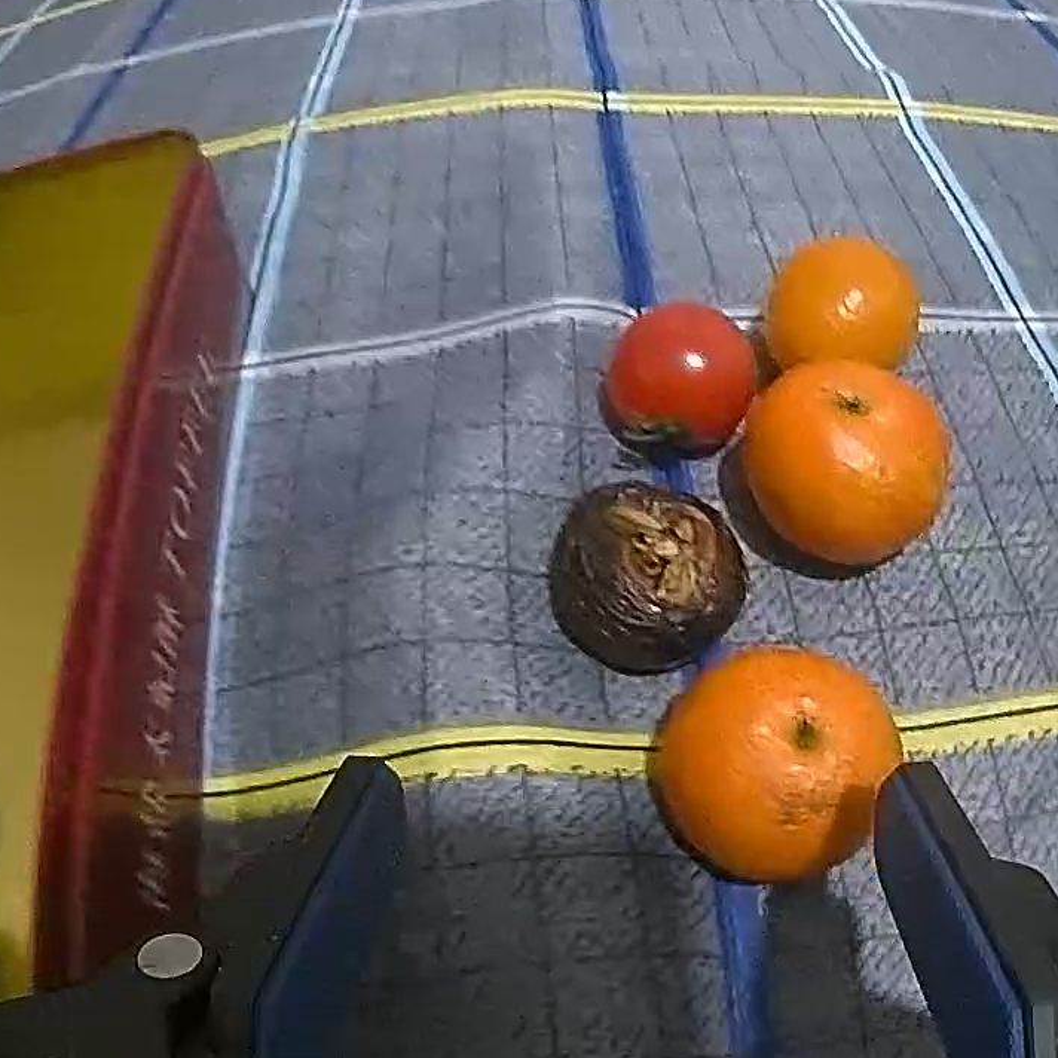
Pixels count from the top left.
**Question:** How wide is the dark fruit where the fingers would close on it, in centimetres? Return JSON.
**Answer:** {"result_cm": 3.5}

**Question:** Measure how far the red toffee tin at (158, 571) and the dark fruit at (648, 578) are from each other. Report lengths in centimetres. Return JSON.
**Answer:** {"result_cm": 8.6}

